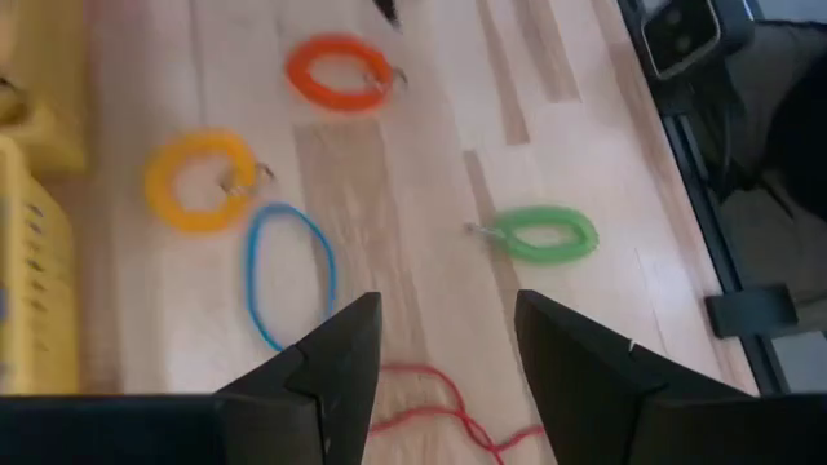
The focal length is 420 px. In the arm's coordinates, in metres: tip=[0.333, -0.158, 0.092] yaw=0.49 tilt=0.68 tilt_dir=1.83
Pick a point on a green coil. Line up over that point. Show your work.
Green coil: at (545, 235)
Spot straight below the gripper: (401, 337)
Error right in the image ≈ 0.080 m
Error up in the image ≈ 0.056 m
Image right, in the arm's axes = (cos(yaw), sin(yaw)) = (cos(0.49), sin(0.49)) = (0.882, 0.471)
Image up, in the arm's axes = (-sin(yaw), cos(yaw)) = (-0.471, 0.882)
Move = error right × image right + error up × image up = 0.080 × (0.882, 0.471) + 0.056 × (-0.471, 0.882) = (0.044, 0.087) m
New position = tip + move = (0.333, -0.158) + (0.044, 0.087) = (0.377, -0.071) m
Distance to move = √(0.044² + 0.087²) = 0.097 m
Lined up already (within 0.02 m)? 0.097 ≥ 0.02, so no
